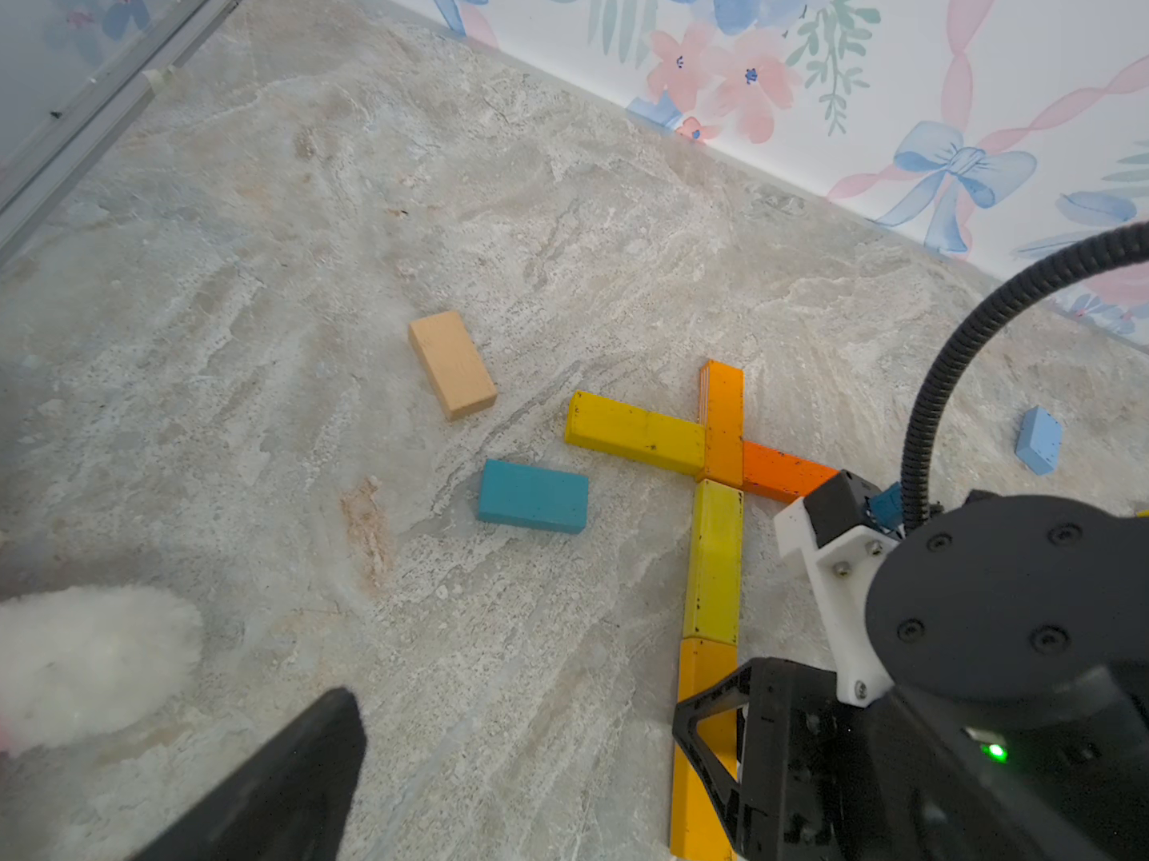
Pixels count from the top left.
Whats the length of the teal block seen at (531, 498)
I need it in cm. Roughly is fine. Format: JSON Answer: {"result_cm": 6}
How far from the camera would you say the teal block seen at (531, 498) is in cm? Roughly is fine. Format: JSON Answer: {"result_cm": 29}
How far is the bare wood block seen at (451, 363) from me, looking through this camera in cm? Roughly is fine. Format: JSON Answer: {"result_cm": 31}
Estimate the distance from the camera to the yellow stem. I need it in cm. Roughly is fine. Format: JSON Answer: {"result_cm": 32}
